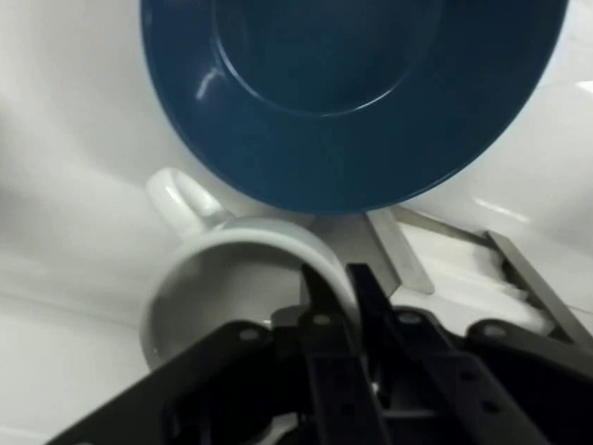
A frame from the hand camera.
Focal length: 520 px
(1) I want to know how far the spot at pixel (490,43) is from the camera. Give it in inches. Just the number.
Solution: 10.2
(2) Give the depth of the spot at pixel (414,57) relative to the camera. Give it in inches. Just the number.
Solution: 11.5
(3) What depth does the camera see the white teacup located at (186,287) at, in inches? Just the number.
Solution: 6.6
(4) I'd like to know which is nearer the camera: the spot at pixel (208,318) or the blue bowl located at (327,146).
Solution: spot at pixel (208,318)
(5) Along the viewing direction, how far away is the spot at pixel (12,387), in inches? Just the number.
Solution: 15.7
